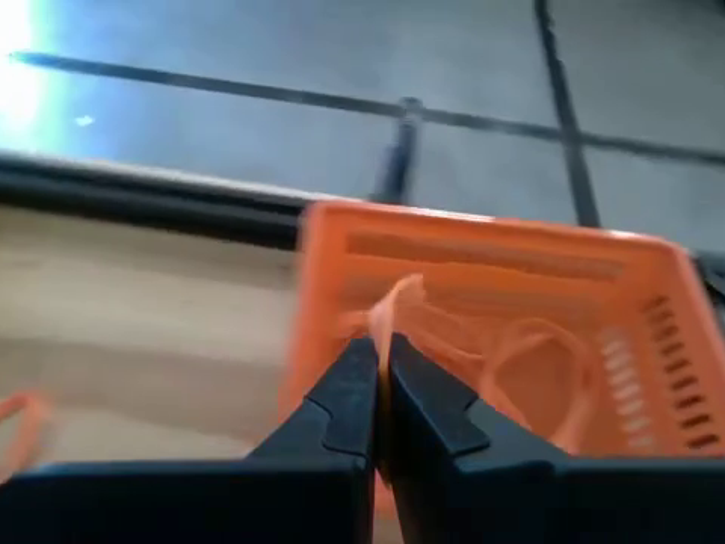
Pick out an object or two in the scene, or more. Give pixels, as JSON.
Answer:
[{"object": "orange rubber band", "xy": [393, 309]}]

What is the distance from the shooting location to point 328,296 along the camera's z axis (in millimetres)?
209

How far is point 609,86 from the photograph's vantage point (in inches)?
78.23

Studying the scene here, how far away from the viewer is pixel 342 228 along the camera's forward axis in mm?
200

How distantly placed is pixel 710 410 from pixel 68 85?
1.698 meters

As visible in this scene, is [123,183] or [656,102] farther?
[656,102]

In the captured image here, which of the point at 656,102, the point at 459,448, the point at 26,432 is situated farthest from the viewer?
the point at 656,102

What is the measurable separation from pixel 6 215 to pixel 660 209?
1.767 m

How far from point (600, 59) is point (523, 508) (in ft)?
8.072

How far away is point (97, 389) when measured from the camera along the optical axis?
0.198 metres

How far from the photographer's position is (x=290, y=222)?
24.4 centimetres

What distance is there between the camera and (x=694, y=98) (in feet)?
6.599

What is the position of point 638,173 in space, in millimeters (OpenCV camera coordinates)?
(918, -331, 1686)

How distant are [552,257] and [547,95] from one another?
189.3 centimetres

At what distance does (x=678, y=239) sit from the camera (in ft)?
4.990

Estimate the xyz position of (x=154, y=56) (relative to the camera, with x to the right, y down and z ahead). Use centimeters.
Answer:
(-72.8, -75.3, 167.0)

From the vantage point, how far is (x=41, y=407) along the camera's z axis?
190 mm

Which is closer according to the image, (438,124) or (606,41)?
(438,124)
